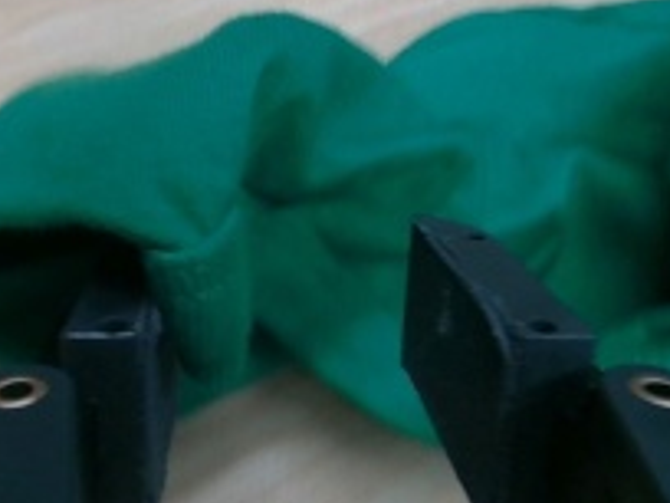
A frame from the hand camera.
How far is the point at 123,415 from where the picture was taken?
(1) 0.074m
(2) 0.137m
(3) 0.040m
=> 1
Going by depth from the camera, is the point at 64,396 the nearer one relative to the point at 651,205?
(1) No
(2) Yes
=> 2
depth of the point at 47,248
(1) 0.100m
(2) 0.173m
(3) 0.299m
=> 1
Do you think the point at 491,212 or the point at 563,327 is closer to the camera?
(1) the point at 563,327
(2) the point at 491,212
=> 1
